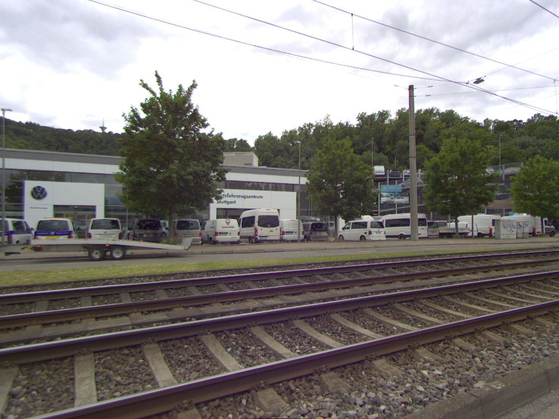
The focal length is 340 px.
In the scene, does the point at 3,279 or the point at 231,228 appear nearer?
the point at 3,279

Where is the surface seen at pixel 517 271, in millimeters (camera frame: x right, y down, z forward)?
(6282, 1575, 9040)

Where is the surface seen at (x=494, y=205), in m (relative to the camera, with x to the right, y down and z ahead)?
(31.05, -0.61, 49.63)

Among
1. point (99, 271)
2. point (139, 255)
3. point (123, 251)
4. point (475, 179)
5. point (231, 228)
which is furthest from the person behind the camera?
point (475, 179)

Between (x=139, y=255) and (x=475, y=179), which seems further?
(x=475, y=179)

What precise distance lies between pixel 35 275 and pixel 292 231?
62.1 feet

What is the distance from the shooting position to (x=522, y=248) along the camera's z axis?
1509 centimetres

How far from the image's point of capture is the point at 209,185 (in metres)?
18.7

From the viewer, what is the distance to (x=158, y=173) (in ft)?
57.8

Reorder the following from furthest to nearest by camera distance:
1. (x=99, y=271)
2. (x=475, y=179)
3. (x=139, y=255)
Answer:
(x=475, y=179), (x=139, y=255), (x=99, y=271)

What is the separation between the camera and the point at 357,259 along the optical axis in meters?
10.7

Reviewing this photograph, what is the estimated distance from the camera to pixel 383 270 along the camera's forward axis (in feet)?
31.7

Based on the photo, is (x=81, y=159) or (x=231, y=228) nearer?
(x=231, y=228)

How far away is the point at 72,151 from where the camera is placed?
28.8 meters

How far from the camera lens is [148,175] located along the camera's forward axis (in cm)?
1853

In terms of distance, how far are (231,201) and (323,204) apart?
1315cm

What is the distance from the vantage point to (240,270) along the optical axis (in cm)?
881

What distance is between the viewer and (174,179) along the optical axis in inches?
702

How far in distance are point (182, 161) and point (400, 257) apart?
41.6ft

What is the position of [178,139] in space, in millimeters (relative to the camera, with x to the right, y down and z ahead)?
(-5342, -3526, 18131)

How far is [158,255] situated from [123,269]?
5920mm

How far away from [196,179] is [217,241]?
363 cm

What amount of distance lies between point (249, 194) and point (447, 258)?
25.1 metres
